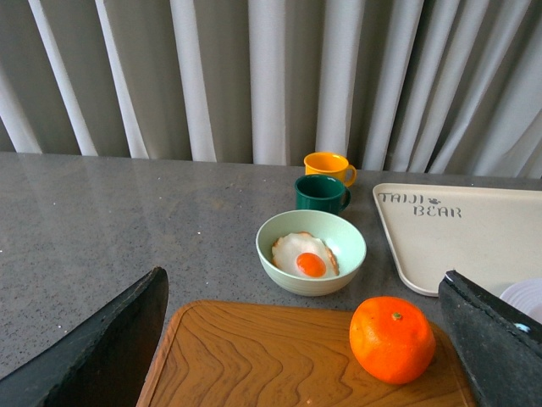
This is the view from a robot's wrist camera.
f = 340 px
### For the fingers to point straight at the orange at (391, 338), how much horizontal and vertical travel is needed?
right: 90 mm, down: 160 mm

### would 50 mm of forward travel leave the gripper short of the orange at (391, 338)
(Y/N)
Y

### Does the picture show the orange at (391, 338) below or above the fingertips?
below

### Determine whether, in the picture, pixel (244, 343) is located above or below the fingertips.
below

